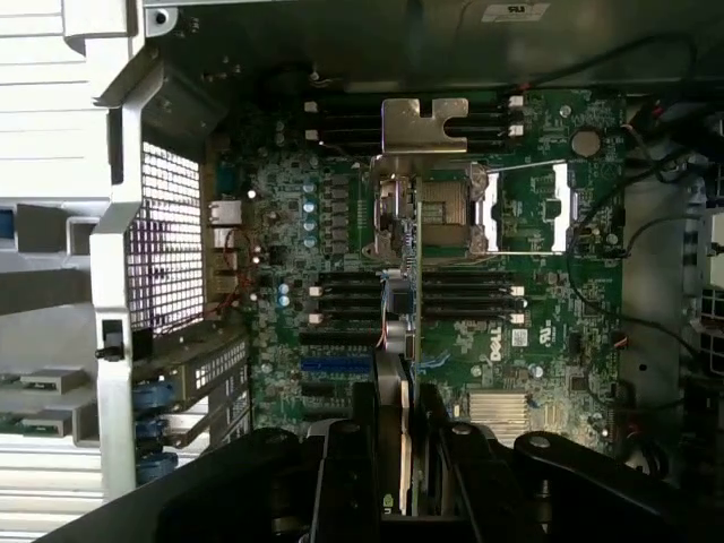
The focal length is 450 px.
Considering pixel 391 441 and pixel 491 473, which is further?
pixel 391 441

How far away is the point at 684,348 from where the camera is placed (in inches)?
13.36

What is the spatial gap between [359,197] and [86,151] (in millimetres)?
244

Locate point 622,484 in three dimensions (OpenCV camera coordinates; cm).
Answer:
(5.1, 4.0, 8.5)

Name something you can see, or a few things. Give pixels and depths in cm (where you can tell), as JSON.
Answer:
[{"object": "motherboard", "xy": [533, 338], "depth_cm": 33.7}, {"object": "gpu", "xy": [412, 260]}]

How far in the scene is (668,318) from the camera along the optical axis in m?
0.341

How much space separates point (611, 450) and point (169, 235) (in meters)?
0.353

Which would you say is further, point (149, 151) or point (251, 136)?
point (251, 136)

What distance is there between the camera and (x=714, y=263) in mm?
246

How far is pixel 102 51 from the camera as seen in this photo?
0.652ft

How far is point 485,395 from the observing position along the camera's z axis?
338 millimetres

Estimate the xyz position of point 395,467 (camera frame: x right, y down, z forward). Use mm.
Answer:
(10, 58, 134)

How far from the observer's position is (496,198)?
0.321m

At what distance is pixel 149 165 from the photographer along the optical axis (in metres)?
0.246

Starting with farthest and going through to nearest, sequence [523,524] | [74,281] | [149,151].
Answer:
[74,281], [149,151], [523,524]

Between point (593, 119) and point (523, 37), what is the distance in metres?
0.108

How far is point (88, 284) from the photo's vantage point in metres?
0.381

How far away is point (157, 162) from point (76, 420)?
228 millimetres
